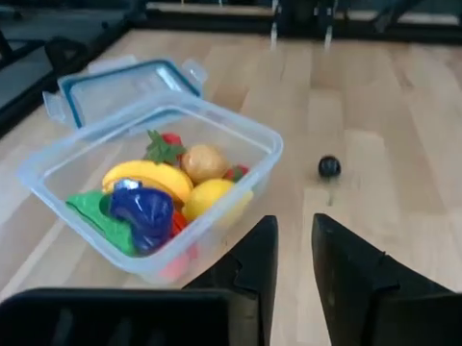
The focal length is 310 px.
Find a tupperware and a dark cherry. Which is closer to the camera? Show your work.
Tupperware: at (166, 113), depth ≈ 37.1 cm
Dark cherry: at (329, 166), depth ≈ 32.9 cm
Comparison: 32.9 < 37.1
Closer to the camera: dark cherry
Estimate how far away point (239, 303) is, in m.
0.042
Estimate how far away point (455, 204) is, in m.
0.313
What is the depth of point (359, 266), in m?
0.069
